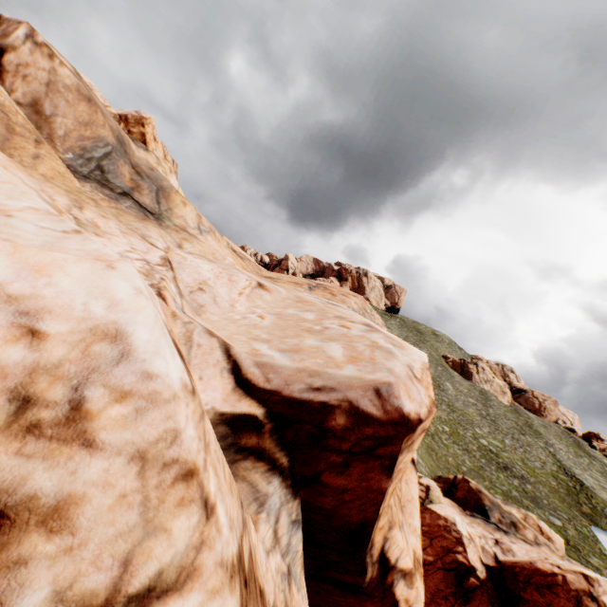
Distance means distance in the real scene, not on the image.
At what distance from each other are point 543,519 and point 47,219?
46.3 m

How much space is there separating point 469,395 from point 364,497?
66.2 m

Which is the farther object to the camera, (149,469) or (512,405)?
(512,405)

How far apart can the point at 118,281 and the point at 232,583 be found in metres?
3.35

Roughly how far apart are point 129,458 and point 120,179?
11451mm

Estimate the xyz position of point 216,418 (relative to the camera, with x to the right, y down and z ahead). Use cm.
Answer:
(-157, 208, 549)

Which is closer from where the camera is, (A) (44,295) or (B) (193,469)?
(A) (44,295)

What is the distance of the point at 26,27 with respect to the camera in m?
9.05

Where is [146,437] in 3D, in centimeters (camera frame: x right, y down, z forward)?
(-152, 130, 293)

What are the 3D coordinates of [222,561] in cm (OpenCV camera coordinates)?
(-81, 259, 304)

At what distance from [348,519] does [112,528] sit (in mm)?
5306

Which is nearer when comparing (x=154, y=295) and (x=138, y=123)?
(x=154, y=295)

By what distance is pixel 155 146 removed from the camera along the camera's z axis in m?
27.2

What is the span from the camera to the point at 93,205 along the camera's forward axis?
8.61 metres

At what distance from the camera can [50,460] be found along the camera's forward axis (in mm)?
2426

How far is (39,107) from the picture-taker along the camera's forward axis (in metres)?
9.66

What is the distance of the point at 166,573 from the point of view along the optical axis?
2662mm

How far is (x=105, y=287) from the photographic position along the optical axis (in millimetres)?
3168

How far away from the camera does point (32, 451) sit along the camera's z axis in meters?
2.38

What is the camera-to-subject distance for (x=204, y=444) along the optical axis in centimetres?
354

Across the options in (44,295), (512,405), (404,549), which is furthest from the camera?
(512,405)

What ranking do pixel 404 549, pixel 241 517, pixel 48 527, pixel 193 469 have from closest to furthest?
pixel 48 527, pixel 193 469, pixel 241 517, pixel 404 549

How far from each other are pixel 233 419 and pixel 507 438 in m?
59.0
